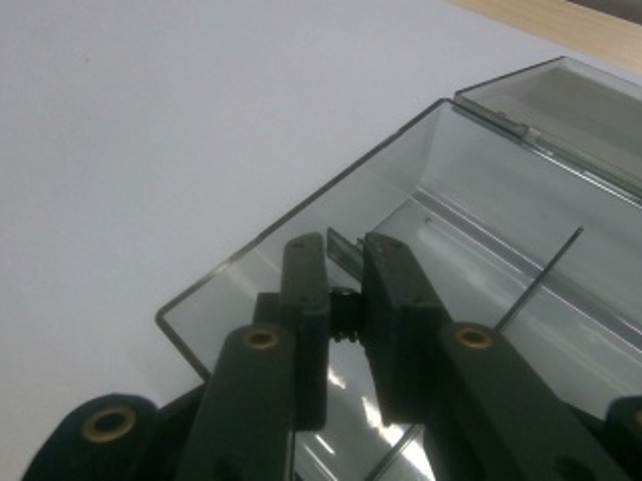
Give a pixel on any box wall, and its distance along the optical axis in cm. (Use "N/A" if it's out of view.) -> [301, 223], 13.3cm
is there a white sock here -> no
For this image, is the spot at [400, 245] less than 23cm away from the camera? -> yes
